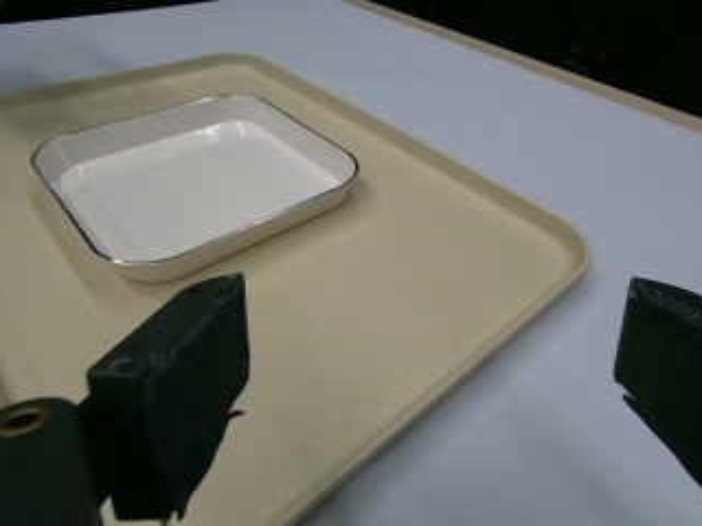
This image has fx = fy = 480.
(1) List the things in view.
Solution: White dish, beige tray, pale table, dark gripper fingers
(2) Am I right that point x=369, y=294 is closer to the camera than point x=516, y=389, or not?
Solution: No.
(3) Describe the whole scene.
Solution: An empty white dish with a dark rim sits on a larger beige tray with rounded corners. The tray rests on a pale table, and the area beyond the table is dark. Two dark gripper fingers reach in from the lower left and right edges.
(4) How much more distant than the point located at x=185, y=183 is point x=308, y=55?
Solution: Around 18.5 centimeters.
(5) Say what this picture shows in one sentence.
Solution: A robot gripper is held open over a table with a beige tray that has an empty, shallow white dish on it.
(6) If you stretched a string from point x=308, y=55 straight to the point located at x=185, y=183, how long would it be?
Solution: Around 25.3 centimeters.
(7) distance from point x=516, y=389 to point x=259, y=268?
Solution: Around 13.7 centimeters.
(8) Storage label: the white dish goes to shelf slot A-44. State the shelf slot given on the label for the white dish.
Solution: A-44
